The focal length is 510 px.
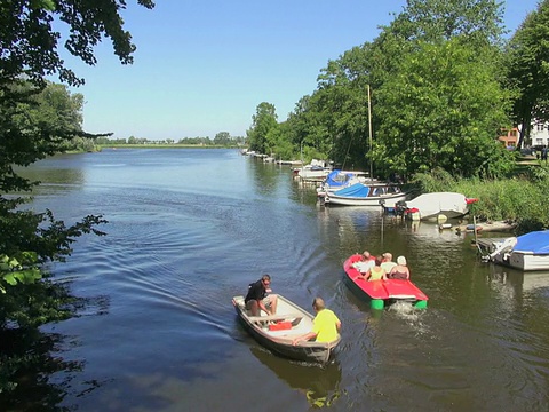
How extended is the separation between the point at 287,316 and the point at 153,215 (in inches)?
938

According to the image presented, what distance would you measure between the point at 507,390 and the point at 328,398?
3895 millimetres

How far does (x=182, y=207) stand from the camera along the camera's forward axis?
4019cm

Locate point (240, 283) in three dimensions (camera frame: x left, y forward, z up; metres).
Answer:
(1.29, 19.51, -2.95)

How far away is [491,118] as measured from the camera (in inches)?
1439

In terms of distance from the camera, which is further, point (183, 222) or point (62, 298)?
point (183, 222)

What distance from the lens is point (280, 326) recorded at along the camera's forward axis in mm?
13725

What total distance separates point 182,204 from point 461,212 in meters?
21.8

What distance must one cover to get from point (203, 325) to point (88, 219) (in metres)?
6.10

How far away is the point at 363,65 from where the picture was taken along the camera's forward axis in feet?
218

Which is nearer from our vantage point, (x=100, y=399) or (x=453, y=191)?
(x=100, y=399)

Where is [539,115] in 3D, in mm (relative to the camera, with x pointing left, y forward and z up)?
(-27137, 52008, 9314)

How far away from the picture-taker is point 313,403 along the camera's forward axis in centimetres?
1072

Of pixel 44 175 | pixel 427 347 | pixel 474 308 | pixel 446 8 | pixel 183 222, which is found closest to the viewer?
pixel 427 347

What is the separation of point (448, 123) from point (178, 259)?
23037mm

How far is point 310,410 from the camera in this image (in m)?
10.4

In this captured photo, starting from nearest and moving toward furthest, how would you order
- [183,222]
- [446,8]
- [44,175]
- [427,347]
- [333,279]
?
[427,347], [333,279], [183,222], [446,8], [44,175]

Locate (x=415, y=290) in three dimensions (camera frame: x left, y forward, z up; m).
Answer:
(-4.47, 16.10, -2.66)

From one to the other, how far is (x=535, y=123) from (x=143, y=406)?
63035 millimetres

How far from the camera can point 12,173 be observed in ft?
32.3

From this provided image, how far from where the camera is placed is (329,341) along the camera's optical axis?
12020 millimetres

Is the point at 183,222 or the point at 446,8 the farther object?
the point at 446,8

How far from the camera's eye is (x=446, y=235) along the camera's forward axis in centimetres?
2826
